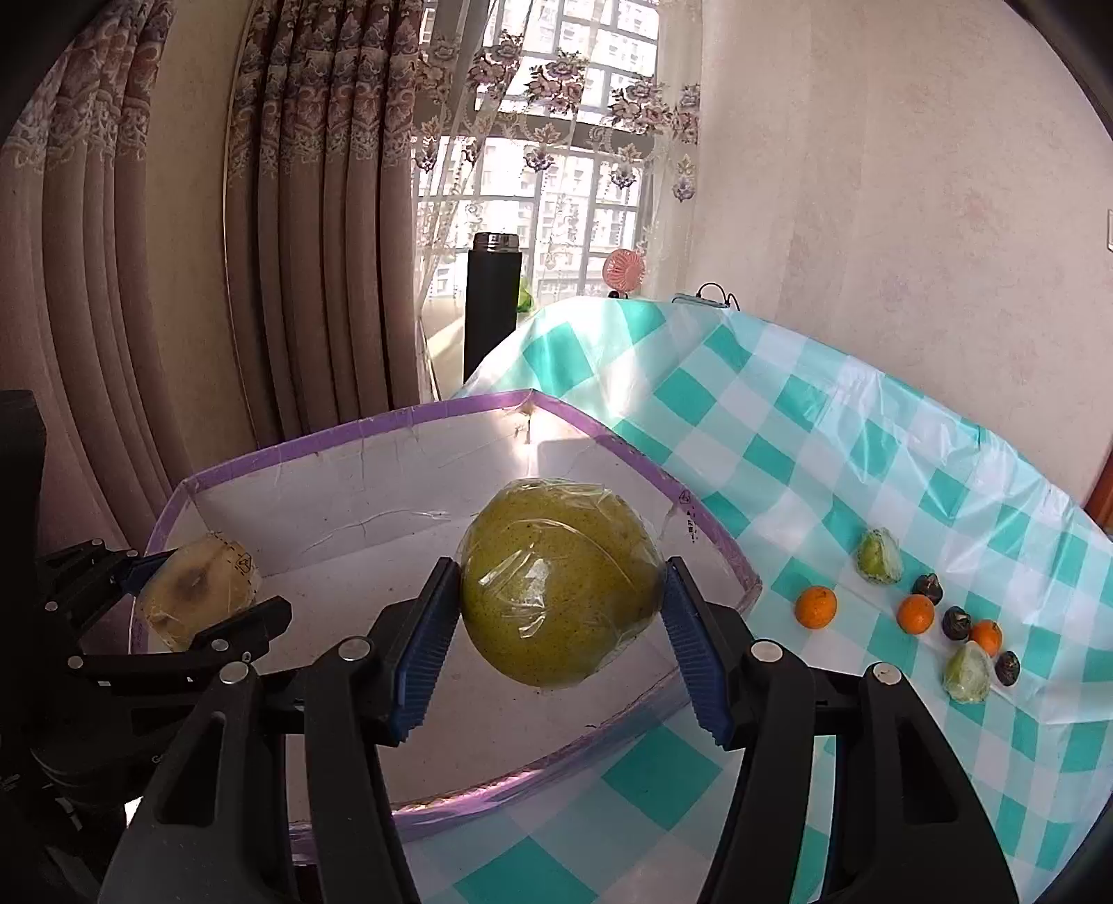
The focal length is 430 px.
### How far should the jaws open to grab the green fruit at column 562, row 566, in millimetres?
57

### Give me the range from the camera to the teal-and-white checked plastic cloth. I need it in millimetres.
440

